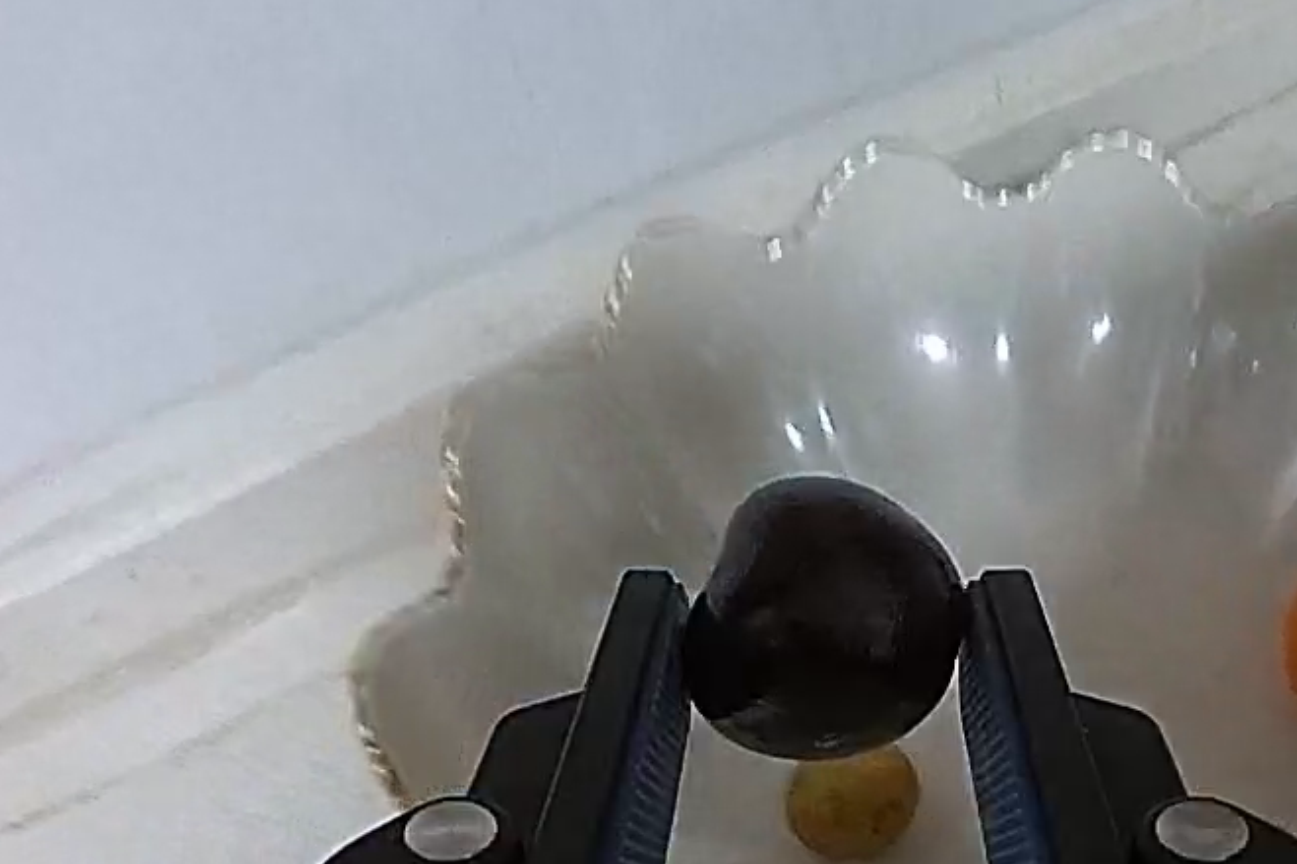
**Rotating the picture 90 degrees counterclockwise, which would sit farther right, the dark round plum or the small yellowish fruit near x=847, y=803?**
the small yellowish fruit

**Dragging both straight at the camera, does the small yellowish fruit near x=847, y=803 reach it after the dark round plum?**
yes

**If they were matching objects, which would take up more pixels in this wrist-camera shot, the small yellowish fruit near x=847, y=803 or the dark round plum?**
the dark round plum

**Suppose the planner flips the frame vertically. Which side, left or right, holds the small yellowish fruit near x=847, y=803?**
right

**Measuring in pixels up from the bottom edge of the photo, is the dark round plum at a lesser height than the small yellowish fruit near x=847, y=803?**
no

